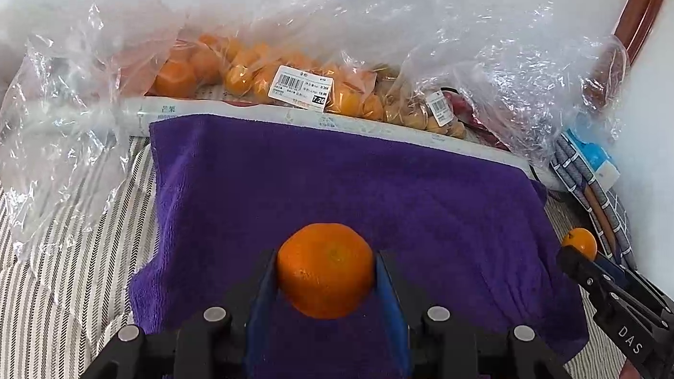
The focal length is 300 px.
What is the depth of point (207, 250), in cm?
15.7
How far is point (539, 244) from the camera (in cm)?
23.5
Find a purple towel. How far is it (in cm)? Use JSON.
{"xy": [464, 226], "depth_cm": 23.7}
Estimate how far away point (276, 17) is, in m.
0.275
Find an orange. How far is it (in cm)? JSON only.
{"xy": [326, 275], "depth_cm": 9.9}
